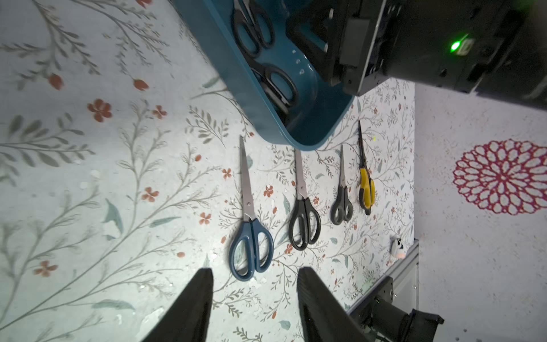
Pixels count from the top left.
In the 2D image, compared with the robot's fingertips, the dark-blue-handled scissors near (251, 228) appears higher.
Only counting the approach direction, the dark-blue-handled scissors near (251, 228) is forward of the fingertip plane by 11.7 cm.
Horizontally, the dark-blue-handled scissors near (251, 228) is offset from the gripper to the left.
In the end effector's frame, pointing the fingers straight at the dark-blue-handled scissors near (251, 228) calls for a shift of 1.1 cm to the left and 7.9 cm down.
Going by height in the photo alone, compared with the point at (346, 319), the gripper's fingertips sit higher.
